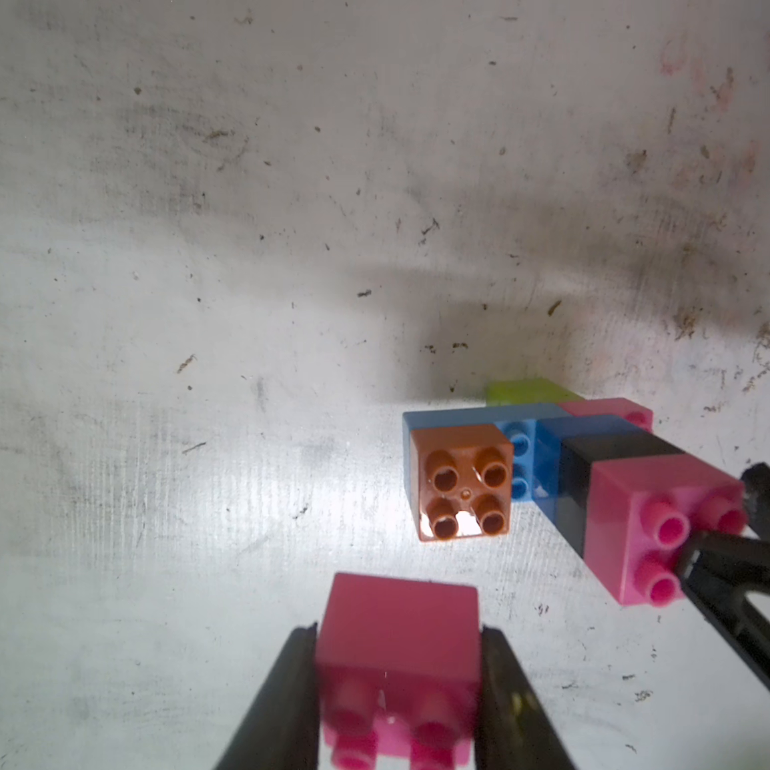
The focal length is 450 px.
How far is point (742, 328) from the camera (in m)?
0.231
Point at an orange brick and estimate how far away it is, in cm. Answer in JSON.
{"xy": [463, 457], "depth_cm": 14.7}
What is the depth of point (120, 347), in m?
0.195
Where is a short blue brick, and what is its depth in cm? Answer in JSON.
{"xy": [512, 418], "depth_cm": 16.7}
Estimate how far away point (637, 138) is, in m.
0.201
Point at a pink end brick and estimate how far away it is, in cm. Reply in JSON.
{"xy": [396, 652], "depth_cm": 9.0}
